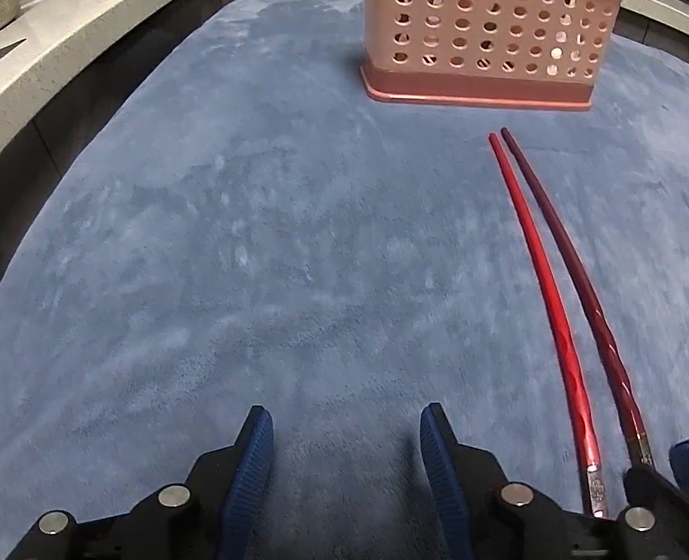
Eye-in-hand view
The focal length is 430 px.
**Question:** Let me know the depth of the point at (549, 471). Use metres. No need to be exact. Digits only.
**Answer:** 0.13

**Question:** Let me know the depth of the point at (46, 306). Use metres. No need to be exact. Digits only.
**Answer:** 0.18

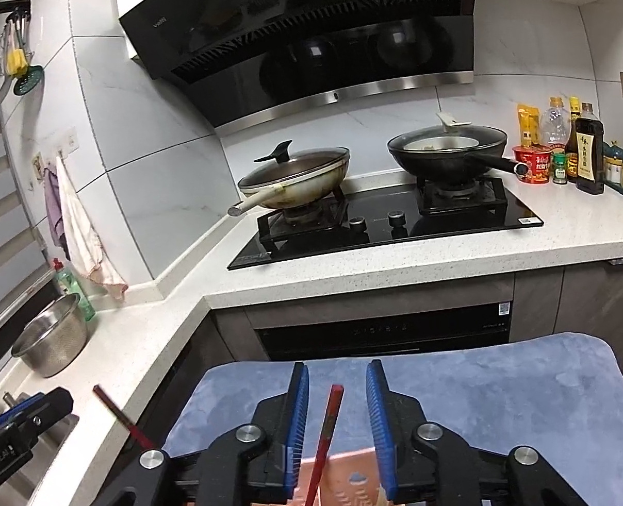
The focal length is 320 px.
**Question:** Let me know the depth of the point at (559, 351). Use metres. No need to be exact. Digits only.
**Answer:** 0.34

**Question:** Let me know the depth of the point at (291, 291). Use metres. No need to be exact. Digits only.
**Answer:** 0.66

